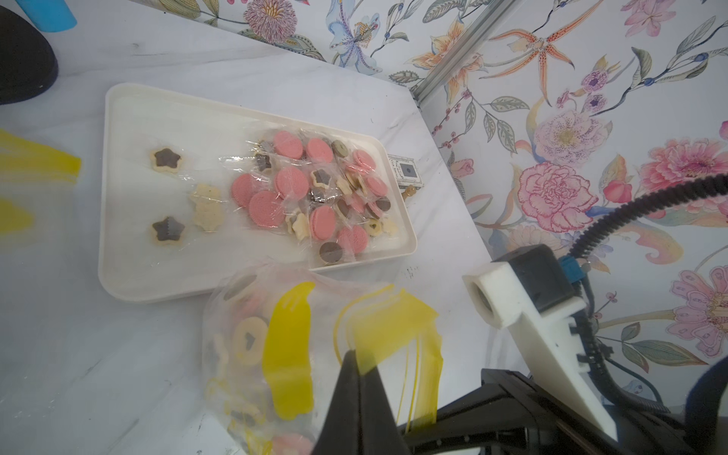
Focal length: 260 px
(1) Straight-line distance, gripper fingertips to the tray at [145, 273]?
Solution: Roughly 9.4 in.
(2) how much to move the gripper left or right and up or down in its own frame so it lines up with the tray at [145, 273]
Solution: Left: 7.7 in, down: 2.2 in.
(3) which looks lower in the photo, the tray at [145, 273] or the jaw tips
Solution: The jaw tips.
